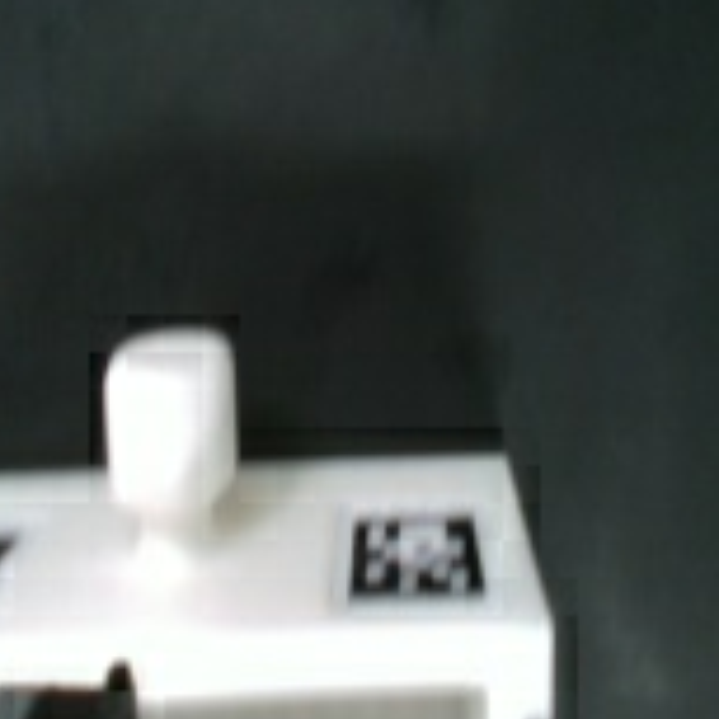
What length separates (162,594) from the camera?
0.109 m

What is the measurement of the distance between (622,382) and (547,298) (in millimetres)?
17

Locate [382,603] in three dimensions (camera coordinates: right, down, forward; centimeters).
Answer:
(0.3, 1.9, 10.3)

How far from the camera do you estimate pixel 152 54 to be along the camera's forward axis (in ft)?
0.434

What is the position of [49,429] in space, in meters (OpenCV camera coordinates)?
(-0.058, 0.007, 0.143)

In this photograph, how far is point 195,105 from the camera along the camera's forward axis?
0.133 m

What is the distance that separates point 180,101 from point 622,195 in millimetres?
80

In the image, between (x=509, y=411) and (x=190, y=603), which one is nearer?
(x=190, y=603)

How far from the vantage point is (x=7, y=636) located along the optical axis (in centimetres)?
10.4

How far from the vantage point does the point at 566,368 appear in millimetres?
137

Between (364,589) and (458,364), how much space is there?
0.041 metres

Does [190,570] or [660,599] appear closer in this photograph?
[190,570]

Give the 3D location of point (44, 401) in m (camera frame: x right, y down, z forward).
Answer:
(-0.059, 0.004, 0.143)

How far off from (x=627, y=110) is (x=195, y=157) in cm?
7.7

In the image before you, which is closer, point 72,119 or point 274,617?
point 274,617

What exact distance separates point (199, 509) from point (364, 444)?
0.039 metres

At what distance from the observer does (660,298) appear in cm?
13.4

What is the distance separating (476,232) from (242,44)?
0.046 metres

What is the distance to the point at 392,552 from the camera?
0.115m

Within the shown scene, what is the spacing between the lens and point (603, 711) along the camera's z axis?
0.147 m

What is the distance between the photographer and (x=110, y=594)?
0.359ft
